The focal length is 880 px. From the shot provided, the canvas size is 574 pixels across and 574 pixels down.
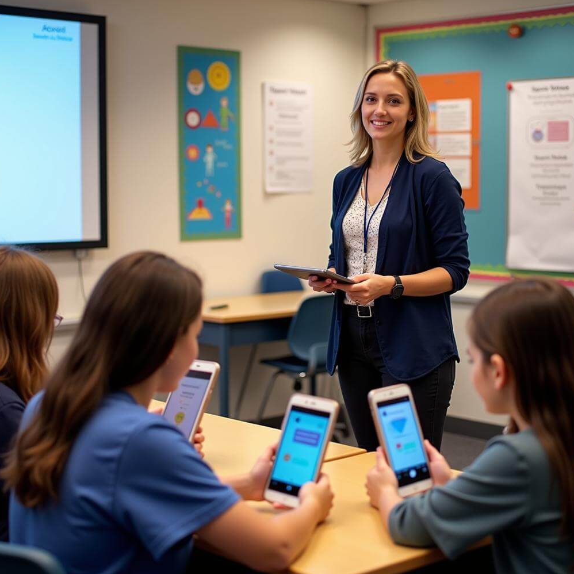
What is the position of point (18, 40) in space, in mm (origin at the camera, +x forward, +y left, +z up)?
(4234, 1285, 1178)

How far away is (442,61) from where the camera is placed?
5.34 metres

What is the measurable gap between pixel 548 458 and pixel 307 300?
128 inches

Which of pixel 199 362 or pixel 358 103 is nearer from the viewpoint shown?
pixel 199 362

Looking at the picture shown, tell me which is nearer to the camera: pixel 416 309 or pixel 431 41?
pixel 416 309

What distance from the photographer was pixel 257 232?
541 cm

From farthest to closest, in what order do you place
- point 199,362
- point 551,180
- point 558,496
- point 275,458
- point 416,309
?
point 551,180 → point 416,309 → point 199,362 → point 275,458 → point 558,496

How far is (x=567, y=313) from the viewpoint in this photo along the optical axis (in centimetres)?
148

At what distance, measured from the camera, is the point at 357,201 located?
2755 mm

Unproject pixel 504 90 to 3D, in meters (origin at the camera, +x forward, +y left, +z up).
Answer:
(5.06, -1.24, 1.13)

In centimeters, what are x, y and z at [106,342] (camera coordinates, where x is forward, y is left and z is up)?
(145, 30, -9)

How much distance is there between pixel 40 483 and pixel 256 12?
437 centimetres

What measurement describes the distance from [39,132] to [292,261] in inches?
73.6

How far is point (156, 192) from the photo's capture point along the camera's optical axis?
16.1 feet

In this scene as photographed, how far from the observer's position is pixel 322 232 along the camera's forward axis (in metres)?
5.78

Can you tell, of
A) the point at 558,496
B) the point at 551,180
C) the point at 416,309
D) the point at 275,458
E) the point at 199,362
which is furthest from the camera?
the point at 551,180

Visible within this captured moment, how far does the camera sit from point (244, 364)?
5409 mm

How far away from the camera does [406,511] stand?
1.60m

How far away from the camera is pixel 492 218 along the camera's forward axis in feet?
16.9

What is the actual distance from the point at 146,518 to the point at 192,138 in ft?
12.8

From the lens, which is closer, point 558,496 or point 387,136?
point 558,496

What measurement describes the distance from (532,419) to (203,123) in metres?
3.89

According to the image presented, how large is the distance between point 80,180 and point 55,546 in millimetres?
3313
